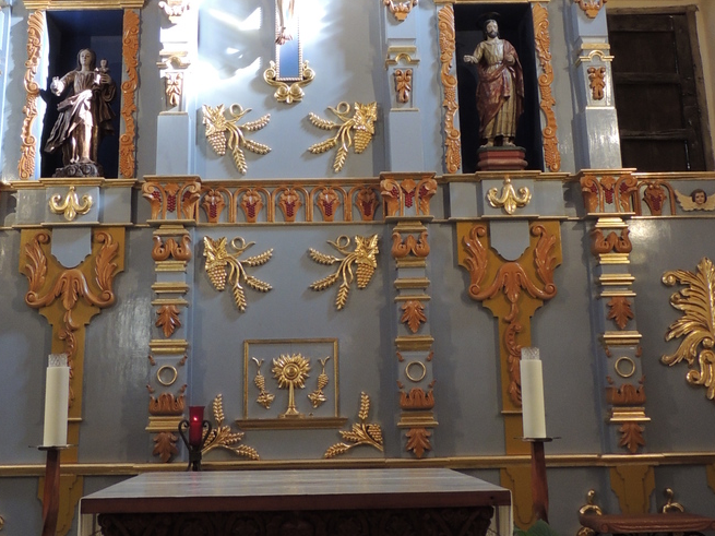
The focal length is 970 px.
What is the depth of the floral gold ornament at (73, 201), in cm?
658.2
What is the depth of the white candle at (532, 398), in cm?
361.8
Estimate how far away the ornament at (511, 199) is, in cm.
641.4
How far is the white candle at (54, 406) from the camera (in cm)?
360.5
